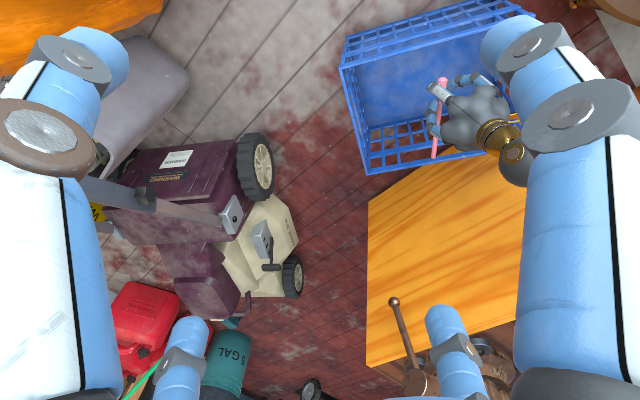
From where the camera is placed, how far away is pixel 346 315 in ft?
6.50

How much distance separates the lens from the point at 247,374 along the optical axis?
2658mm

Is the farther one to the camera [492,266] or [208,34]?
[208,34]

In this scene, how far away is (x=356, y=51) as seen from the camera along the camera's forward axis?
0.87 metres

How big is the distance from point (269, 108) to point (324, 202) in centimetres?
46.5

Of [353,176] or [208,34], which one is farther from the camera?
[353,176]

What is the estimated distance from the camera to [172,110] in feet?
4.16

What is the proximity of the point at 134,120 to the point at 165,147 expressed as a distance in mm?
396

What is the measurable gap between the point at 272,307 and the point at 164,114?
1.31m

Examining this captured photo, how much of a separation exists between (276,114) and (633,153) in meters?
1.22

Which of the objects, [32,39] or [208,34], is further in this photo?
[208,34]

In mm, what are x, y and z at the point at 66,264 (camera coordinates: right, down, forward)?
(-43, 11, 58)

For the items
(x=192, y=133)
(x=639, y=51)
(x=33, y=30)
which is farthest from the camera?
(x=192, y=133)

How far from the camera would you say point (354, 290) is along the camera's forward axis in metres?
1.82

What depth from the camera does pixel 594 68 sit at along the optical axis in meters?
0.09

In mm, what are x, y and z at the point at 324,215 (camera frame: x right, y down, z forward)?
(20, 69, 1509)

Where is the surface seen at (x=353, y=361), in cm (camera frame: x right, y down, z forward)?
(23.0, 110.7, 232.0)

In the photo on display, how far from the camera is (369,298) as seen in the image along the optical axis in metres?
1.02

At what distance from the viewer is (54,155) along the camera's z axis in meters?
0.07

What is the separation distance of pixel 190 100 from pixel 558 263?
4.387 feet

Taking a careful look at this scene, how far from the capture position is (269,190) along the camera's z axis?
1.26 meters

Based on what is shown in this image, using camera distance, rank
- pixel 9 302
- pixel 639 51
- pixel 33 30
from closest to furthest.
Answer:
pixel 9 302 → pixel 33 30 → pixel 639 51

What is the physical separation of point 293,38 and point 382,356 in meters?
0.95
